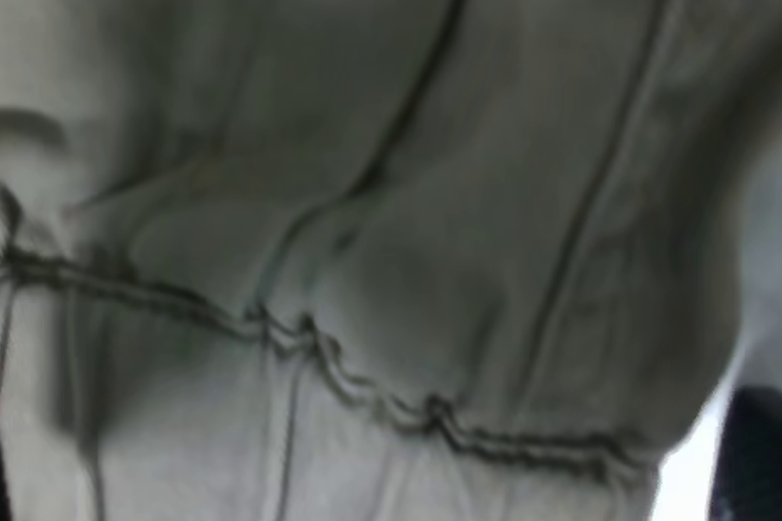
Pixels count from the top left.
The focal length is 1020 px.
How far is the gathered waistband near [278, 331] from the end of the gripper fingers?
I'd put it at 2.0 centimeters.
